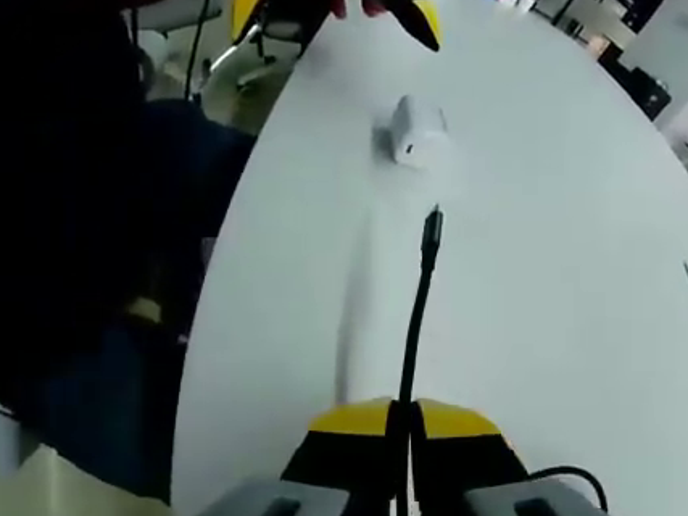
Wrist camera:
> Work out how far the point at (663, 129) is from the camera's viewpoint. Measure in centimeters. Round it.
161
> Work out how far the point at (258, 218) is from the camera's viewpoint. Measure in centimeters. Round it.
19
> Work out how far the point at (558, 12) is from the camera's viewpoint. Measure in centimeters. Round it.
422
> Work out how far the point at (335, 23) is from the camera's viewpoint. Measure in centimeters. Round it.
38
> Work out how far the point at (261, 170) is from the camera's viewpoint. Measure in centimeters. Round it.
21
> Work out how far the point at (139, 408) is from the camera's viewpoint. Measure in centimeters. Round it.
25
